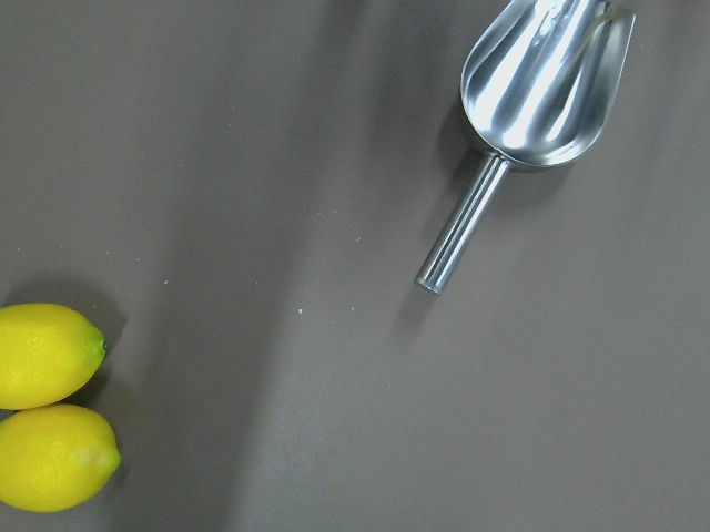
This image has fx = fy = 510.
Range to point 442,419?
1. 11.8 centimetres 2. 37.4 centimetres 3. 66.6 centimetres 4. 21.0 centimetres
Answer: 2
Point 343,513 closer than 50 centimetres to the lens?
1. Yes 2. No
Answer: 1
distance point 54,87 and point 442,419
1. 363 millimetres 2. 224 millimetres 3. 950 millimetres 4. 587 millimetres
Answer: 1
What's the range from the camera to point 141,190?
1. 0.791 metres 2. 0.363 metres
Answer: 2
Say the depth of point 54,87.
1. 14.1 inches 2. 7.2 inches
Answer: 1
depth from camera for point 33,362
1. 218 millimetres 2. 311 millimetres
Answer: 2
